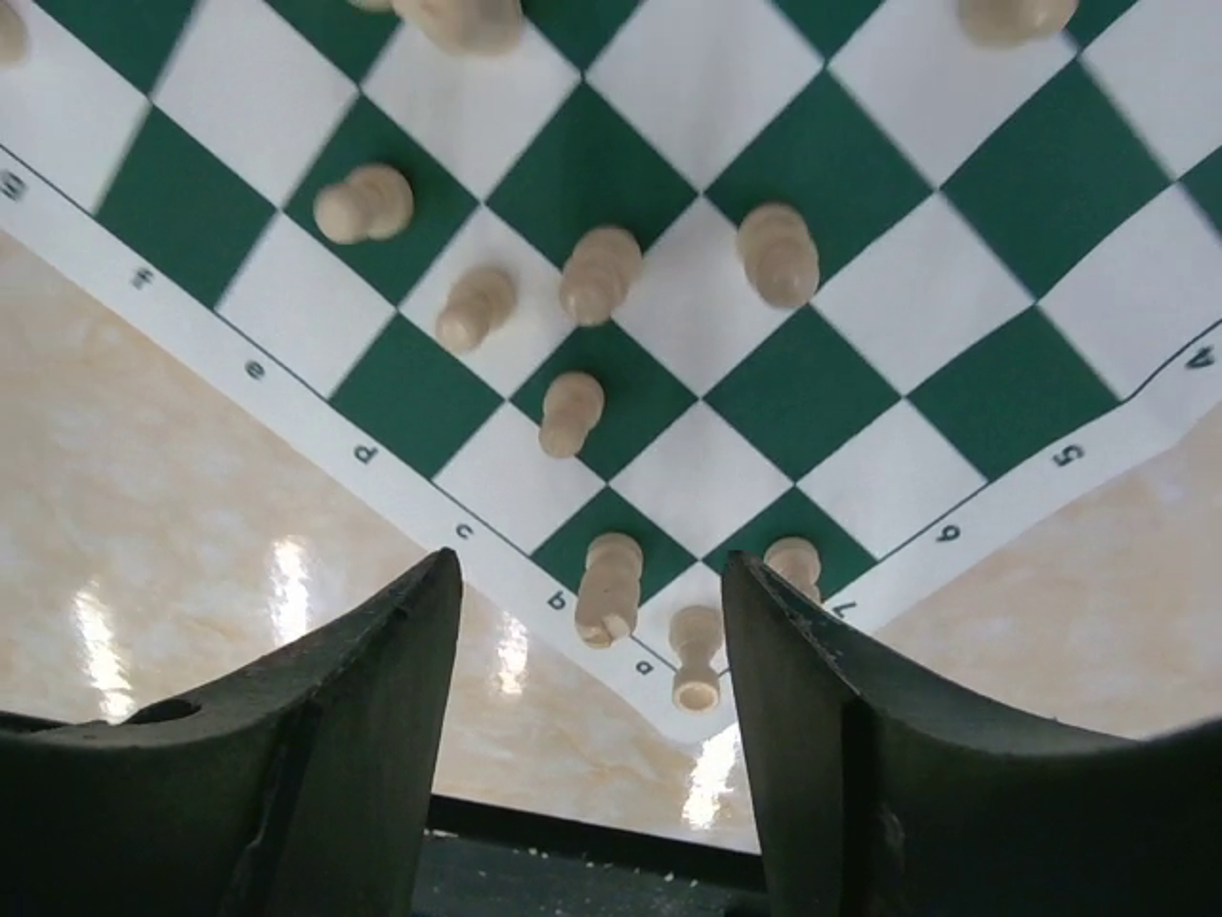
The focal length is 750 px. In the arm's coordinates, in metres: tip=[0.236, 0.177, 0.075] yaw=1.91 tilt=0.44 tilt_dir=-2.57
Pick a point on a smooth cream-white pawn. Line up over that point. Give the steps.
Smooth cream-white pawn: at (608, 597)
Going straight down, the gripper lands at: (620, 435)
Gap right in the picture ≈ -0.001 m
Gap up in the picture ≈ -0.035 m
Picture right, in the arm's axes = (cos(yaw), sin(yaw)) = (cos(1.91), sin(1.91)) = (-0.333, 0.943)
Picture up, in the arm's axes = (-sin(yaw), cos(yaw)) = (-0.943, -0.333)
Move = gap right * picture right + gap up * picture up = -0.001 * (-0.333, 0.943) + (-0.035) * (-0.943, -0.333) = (0.033, 0.011) m
New position = tip + move = (0.236, 0.177) + (0.033, 0.011) = (0.269, 0.188) m
Length of the move = sqrt(0.033^2 + 0.011^2) = 0.035 m
Lined up already (within 0.02 m)? 0.035 >= 0.02, so no
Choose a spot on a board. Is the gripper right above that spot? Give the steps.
Board: at (1007, 339)
Going straight down, the gripper lands at: (620, 435)
Gap right in the picture ≈ 0.096 m
Gap up in the picture ≈ 0.032 m
Picture right, in the arm's axes = (cos(yaw), sin(yaw)) = (cos(1.91), sin(1.91)) = (-0.333, 0.943)
Picture up, in the arm's axes = (-sin(yaw), cos(yaw)) = (-0.943, -0.333)
Move = gap right * picture right + gap up * picture up = 0.096 * (-0.333, 0.943) + 0.032 * (-0.943, -0.333) = (-0.062, 0.080) m
New position = tip + move = (0.236, 0.177) + (-0.062, 0.080) = (0.174, 0.257) m
Length of the move = sqrt((-0.062)^2 + 0.080^2) = 0.101 m
Lined up (within 0.02 m)? 0.101 >= 0.02, so no
